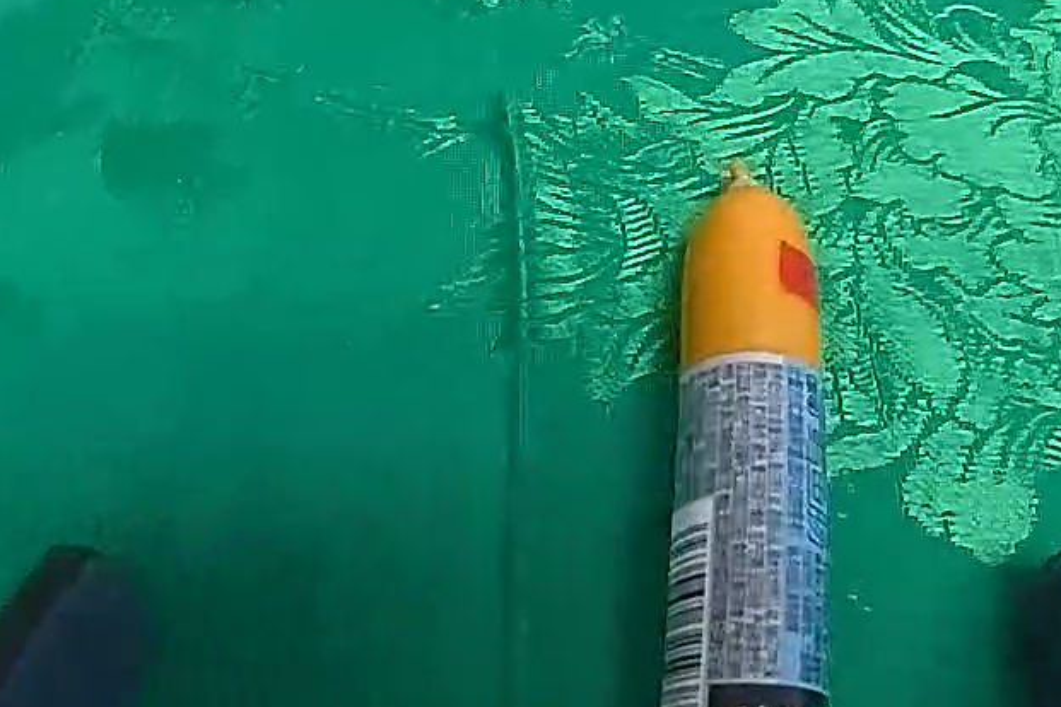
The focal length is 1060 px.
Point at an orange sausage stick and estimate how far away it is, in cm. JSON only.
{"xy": [744, 610], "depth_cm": 9.8}
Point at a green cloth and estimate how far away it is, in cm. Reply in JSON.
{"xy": [231, 147], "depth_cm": 15.3}
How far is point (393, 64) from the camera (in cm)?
16.3
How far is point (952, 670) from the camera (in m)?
0.11
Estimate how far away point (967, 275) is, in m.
0.14
